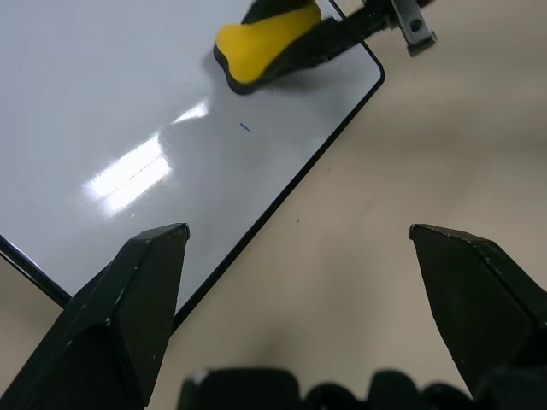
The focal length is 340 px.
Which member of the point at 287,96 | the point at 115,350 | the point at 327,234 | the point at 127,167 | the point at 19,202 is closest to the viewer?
the point at 115,350

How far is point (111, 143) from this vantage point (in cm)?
16.2

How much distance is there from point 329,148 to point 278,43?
0.076 metres

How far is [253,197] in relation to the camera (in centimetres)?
19.3

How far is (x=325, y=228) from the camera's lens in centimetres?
19.6

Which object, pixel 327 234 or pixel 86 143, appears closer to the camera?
pixel 86 143

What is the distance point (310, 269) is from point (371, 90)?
0.551ft

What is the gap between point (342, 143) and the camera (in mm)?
238

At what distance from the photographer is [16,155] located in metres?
0.141

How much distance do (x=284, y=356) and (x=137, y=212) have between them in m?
0.095

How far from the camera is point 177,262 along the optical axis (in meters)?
0.095

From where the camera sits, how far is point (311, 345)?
15.2 cm

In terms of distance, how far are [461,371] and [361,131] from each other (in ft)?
0.641

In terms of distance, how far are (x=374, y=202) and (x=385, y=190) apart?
0.013 meters

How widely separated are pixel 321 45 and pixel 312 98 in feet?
0.172

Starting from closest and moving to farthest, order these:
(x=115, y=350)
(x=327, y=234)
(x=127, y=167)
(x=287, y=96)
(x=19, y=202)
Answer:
1. (x=115, y=350)
2. (x=19, y=202)
3. (x=127, y=167)
4. (x=327, y=234)
5. (x=287, y=96)

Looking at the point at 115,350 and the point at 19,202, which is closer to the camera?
the point at 115,350

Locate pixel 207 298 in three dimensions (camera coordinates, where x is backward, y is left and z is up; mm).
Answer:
(-168, 33, -46)

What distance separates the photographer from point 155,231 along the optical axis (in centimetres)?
8.9

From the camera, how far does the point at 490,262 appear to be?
0.070 meters

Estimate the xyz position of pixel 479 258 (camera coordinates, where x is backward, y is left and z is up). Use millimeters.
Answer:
(-72, -45, -11)

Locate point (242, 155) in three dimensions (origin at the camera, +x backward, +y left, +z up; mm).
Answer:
(-197, 18, 30)

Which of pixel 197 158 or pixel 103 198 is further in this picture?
pixel 197 158
